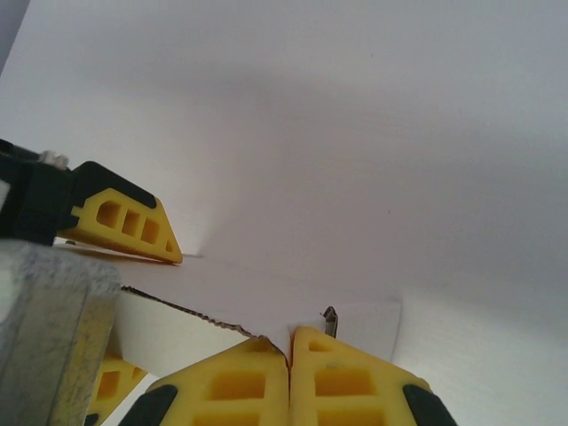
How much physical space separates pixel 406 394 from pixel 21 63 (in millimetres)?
639

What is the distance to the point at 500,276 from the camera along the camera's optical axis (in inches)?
6.64

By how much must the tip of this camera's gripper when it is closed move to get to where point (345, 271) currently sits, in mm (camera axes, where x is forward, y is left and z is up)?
(113, -35, 1)

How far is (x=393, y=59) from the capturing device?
0.22 m

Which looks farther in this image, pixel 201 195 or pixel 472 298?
pixel 201 195

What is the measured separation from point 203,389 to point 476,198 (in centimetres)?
16.9

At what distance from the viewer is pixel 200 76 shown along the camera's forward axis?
303mm

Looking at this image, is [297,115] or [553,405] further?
[297,115]

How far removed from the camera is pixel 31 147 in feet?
1.41

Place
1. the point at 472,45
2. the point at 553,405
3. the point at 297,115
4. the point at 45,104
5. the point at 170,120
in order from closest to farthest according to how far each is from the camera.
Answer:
the point at 553,405, the point at 472,45, the point at 297,115, the point at 170,120, the point at 45,104

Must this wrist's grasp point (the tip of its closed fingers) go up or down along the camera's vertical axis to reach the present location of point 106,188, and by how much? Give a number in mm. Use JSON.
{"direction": "up", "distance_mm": 46}

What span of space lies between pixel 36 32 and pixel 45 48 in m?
0.05

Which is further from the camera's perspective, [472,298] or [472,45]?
[472,45]

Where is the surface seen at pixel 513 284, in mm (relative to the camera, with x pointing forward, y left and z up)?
(166, -110, -35)

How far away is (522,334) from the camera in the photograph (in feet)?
0.53

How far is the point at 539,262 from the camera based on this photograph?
0.16m

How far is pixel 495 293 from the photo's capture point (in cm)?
16.8

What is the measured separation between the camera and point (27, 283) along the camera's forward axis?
6.6 cm

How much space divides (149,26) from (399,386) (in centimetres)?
40.5

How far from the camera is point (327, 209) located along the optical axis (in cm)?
22.0

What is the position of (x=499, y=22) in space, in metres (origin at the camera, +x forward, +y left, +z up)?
(0.193, -0.120, 0.107)

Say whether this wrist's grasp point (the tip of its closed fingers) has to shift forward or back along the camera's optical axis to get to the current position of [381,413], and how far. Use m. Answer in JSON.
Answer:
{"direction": "back", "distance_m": 0.036}

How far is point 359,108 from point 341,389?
0.19m

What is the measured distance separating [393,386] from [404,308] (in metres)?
0.13

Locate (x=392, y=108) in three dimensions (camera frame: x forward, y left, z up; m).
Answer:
(0.213, -0.066, 0.064)

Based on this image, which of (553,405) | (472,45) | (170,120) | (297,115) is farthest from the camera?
(170,120)

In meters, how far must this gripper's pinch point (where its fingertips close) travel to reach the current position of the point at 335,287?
0.12
